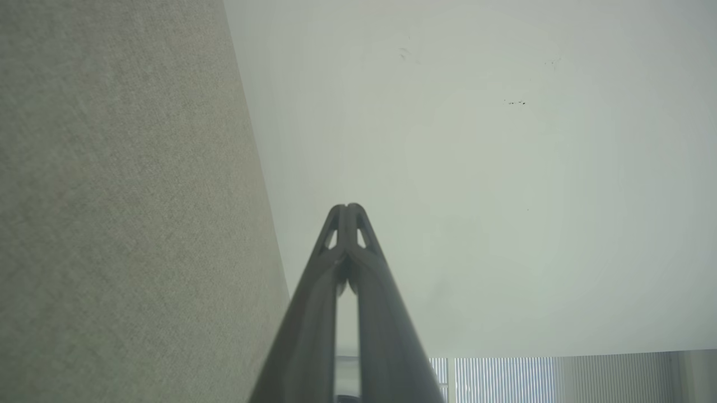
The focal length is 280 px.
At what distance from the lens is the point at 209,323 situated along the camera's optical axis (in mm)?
249

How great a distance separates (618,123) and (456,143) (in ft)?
1.18

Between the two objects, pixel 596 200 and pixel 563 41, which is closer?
pixel 563 41

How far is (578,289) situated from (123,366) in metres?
1.07

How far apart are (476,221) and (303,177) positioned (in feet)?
1.60

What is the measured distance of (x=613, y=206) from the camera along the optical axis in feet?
2.22

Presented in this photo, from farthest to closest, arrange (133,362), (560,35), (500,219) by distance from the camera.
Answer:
(500,219)
(560,35)
(133,362)

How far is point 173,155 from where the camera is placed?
203mm

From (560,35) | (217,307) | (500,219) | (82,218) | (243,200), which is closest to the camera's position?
(82,218)

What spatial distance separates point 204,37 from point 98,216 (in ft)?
0.61

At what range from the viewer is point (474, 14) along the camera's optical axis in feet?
1.60

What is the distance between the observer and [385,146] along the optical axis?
64.1cm

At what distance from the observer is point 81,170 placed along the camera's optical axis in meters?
0.13

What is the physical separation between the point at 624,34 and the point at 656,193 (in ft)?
1.36

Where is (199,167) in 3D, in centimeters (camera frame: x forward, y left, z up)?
(23.6, 13.6, 2.3)

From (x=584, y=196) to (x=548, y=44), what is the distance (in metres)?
0.40

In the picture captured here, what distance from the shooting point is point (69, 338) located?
0.13 m

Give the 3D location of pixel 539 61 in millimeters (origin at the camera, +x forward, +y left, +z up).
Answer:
(525, -363, 261)

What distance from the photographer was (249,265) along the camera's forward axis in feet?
1.11

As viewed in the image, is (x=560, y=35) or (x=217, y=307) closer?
(x=217, y=307)

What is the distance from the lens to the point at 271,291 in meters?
0.42

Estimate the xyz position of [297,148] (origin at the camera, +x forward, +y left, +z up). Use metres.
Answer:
(0.644, 0.138, 0.106)

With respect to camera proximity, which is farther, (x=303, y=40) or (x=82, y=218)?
(x=303, y=40)
